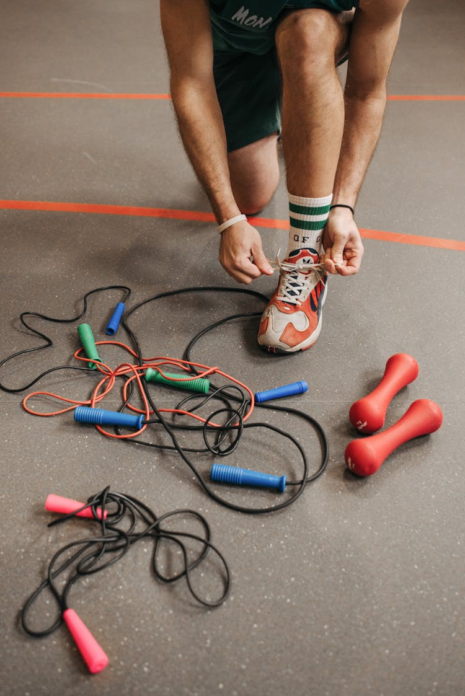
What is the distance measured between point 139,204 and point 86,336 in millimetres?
632

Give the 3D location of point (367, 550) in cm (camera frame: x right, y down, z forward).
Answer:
(21, 31, 82)

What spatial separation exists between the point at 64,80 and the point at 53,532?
215 centimetres

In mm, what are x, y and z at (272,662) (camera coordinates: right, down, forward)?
(53, 417, 708)

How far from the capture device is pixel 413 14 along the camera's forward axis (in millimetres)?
3061

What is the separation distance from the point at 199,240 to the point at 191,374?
0.52 m

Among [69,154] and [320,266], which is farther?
[69,154]

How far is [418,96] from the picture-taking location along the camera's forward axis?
226cm

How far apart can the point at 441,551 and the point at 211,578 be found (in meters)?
0.36

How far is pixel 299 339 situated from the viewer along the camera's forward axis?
1.13m

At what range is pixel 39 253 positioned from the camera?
1405 millimetres

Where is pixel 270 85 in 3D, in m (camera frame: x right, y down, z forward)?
(0.10, -0.68, 1.38)

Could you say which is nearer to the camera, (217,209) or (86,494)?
(86,494)

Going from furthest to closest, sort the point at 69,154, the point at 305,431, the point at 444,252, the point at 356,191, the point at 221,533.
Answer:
the point at 69,154 → the point at 444,252 → the point at 356,191 → the point at 305,431 → the point at 221,533

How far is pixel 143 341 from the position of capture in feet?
3.84

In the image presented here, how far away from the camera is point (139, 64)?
250 cm

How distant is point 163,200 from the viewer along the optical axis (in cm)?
163

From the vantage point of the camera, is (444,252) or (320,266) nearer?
(320,266)

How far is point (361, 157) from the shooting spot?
1226 millimetres

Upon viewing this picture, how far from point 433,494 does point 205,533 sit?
1.28ft

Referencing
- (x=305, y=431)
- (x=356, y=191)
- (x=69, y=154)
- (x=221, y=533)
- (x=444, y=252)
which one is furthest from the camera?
(x=69, y=154)

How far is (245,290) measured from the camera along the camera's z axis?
1300mm

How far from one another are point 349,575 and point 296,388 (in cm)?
36
